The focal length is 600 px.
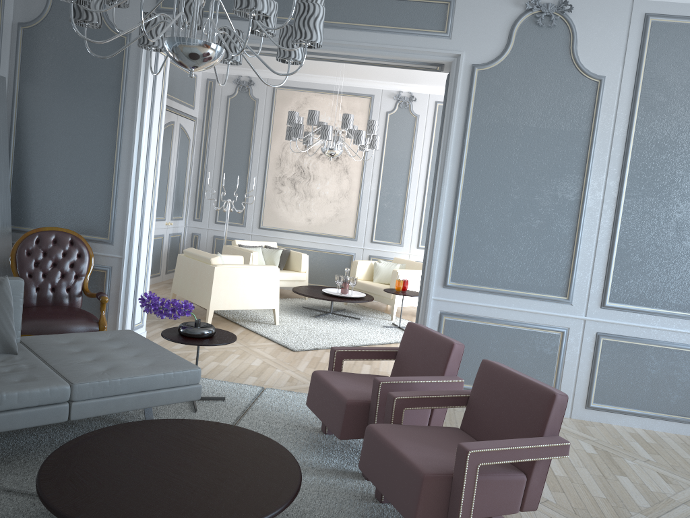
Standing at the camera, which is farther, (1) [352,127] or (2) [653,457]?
(1) [352,127]

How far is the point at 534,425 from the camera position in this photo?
7.22ft

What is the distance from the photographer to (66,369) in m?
2.57

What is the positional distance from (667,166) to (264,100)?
5.15 meters

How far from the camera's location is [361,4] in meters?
3.86

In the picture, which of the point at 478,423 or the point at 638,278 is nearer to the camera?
the point at 478,423

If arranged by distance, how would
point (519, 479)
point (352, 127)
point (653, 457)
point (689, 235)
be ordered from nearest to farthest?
point (519, 479), point (653, 457), point (689, 235), point (352, 127)

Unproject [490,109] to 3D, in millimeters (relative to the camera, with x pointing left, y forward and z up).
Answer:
(-927, 3813, 886)

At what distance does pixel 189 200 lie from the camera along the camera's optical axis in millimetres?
7816

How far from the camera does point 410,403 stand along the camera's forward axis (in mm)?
2456

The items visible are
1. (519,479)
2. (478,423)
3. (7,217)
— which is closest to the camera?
(519,479)

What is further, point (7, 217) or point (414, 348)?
point (7, 217)

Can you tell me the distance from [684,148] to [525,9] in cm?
131

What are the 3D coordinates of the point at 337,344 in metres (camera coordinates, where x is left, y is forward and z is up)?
(0.06, 5.07, -0.82)

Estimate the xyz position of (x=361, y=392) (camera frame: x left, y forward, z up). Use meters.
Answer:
(-0.08, 2.77, -0.66)

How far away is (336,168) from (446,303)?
399cm

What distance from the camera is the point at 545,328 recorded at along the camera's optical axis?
12.7ft

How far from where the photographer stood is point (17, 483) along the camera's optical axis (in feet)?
7.50

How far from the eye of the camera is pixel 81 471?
1977mm

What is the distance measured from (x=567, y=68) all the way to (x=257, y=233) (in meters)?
4.84

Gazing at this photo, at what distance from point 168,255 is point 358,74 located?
319cm

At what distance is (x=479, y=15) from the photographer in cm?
378

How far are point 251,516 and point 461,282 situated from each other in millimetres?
2402
